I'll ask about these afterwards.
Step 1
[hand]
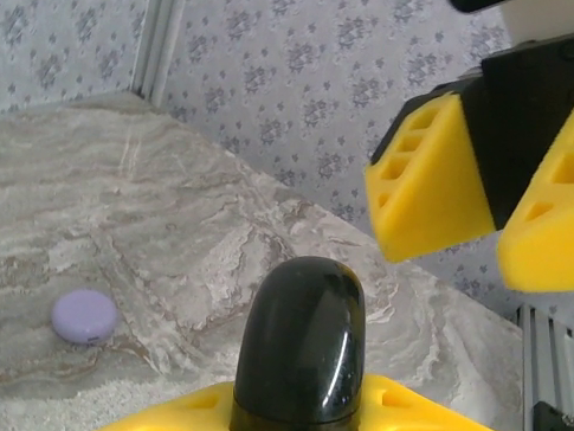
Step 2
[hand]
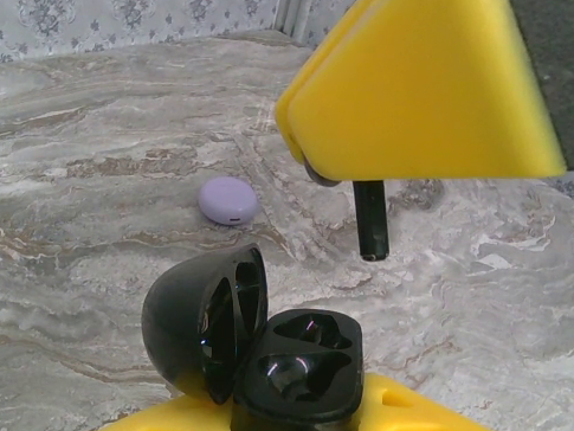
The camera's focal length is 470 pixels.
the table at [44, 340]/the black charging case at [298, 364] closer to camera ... the black charging case
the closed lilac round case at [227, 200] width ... 5.0 cm
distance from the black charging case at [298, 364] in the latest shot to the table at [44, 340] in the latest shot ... 24.5 cm
